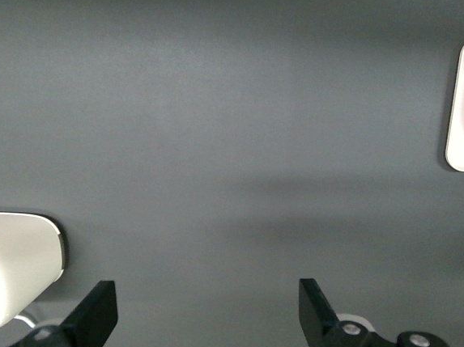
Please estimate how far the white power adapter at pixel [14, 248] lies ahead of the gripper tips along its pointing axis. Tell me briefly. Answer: 11.4 inches or so.
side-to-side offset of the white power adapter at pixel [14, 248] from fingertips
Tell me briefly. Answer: Approximately 12.1 inches to the left.
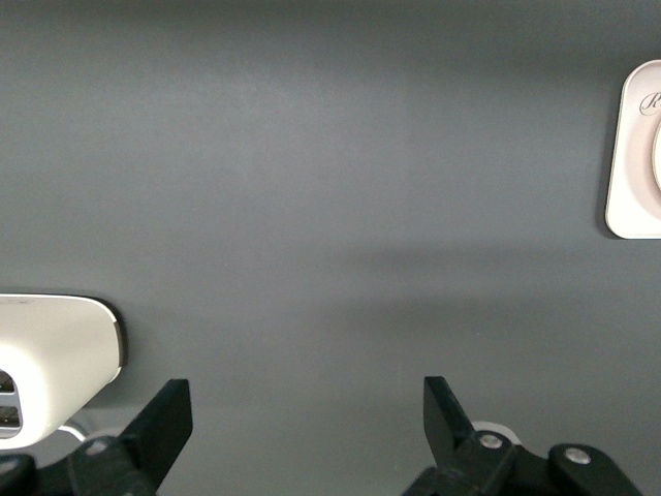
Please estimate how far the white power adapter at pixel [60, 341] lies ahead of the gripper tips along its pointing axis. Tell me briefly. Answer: 11.7 inches or so.
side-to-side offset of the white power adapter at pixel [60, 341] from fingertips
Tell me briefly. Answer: Approximately 12.3 inches to the left.
